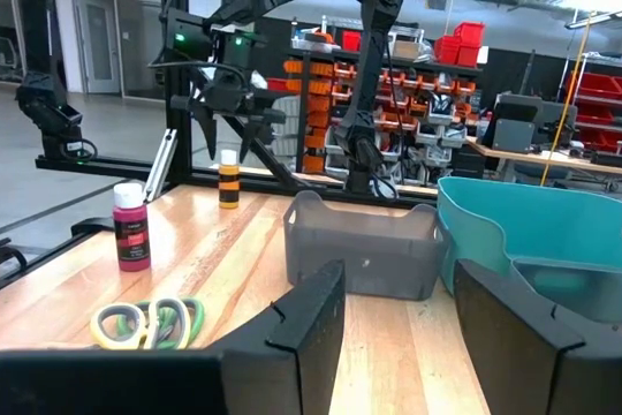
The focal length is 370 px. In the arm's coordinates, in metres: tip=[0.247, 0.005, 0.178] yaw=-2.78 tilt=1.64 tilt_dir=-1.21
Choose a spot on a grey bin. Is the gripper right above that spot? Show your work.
Grey bin: pixel (389, 248)
Where the gripper would land: below the picture
Offset right in the picture ≈ 0.034 m
Offset up in the picture ≈ 0.288 m
Picture right, in the arm's axes = (cos(yaw), sin(yaw)) = (cos(-2.78), sin(-2.78)) = (-0.935, -0.354)
Picture up, in the arm's axes = (-sin(yaw), cos(yaw)) = (0.354, -0.935)
Move = offset right · picture right + offset up · picture up = 0.034 · (-0.935, -0.354) + 0.288 · (0.354, -0.935) = (0.070, -0.281) m
Goal = tip + move = (0.247, 0.005) + (0.070, -0.281) = (0.317, -0.276) m
Distance to move = √(0.070² + (-0.281)²) = 0.290 m
Lined up (within 0.02 m)? 0.290 ≥ 0.02, so no
